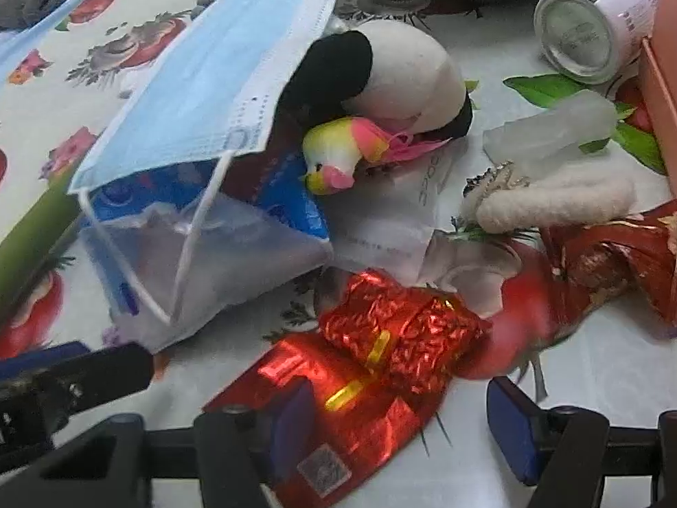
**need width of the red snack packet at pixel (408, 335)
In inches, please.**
approx. 2.0 in

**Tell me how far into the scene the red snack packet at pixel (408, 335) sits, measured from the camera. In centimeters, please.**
approx. 17.8 cm

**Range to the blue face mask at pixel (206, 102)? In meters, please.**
approx. 0.174 m

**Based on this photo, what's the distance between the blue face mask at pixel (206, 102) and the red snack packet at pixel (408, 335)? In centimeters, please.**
approx. 11.4 cm

